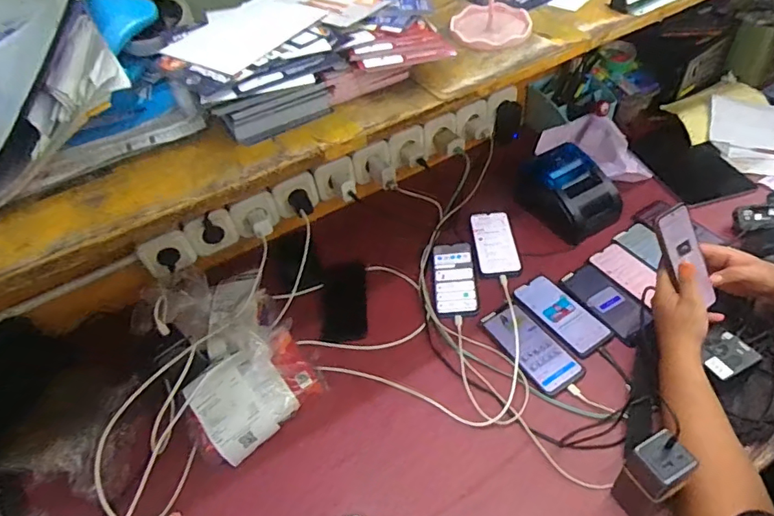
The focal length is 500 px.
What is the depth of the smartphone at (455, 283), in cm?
88.6
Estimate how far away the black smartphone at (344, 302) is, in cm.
86.8
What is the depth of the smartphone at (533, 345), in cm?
77.6
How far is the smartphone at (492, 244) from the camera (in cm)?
93.5
